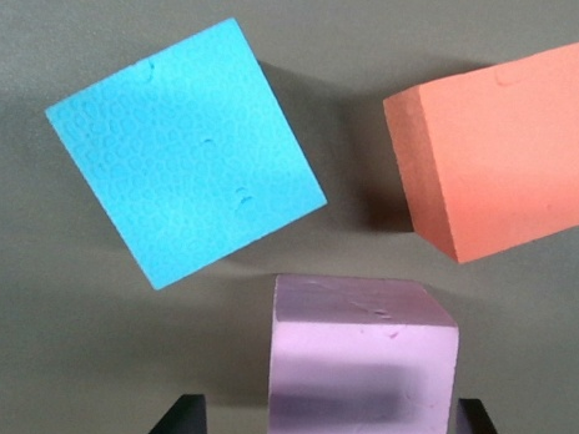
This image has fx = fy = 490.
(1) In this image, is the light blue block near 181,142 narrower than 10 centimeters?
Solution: Yes.
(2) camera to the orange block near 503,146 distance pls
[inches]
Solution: 6.1 inches.
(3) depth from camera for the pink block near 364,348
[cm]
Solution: 15.8 centimeters.
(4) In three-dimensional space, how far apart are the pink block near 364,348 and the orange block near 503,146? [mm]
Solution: 79 millimeters.
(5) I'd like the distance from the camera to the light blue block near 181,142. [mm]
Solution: 140 millimeters.
